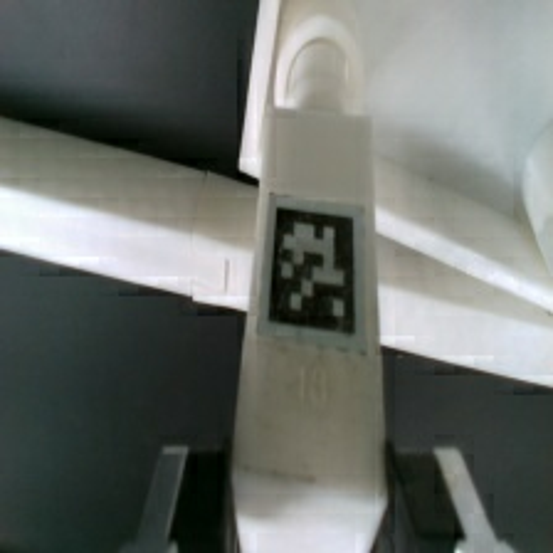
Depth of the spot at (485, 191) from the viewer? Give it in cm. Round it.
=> Its depth is about 18 cm.
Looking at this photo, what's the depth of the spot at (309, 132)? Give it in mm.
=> The depth is 97 mm.
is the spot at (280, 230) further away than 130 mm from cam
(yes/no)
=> No.
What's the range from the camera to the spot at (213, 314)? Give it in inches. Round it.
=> The depth is 9 in.
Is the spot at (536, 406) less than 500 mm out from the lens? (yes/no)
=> Yes.
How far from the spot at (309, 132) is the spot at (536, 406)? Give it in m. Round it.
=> My estimate is 0.21 m.
